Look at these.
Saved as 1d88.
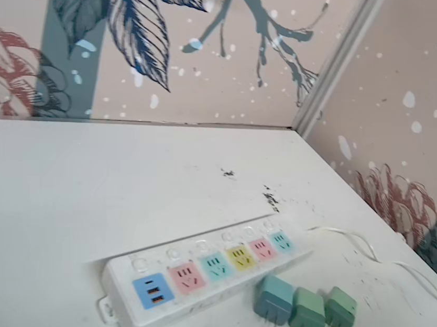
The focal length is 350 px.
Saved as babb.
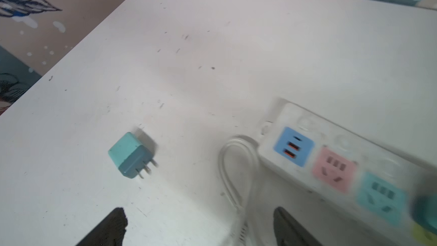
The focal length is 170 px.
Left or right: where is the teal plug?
left
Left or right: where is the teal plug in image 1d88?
right
